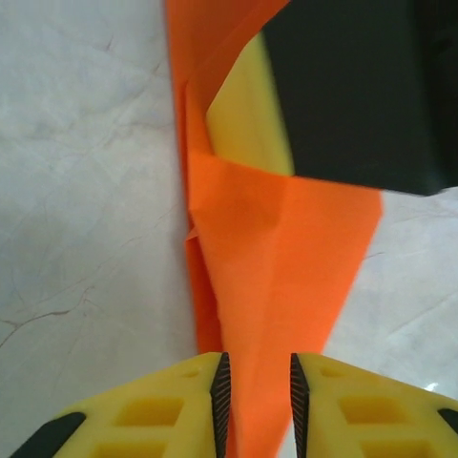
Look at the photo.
<question>how far in front of the tool tip is the orange paper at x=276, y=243, along the approach
Measure in cm.</question>
<answer>5.5 cm</answer>
<question>how far to strafe and how far to raise or lower to aim at the orange paper
Measure in cm.</question>
<answer>right 0.6 cm and up 0.7 cm</answer>
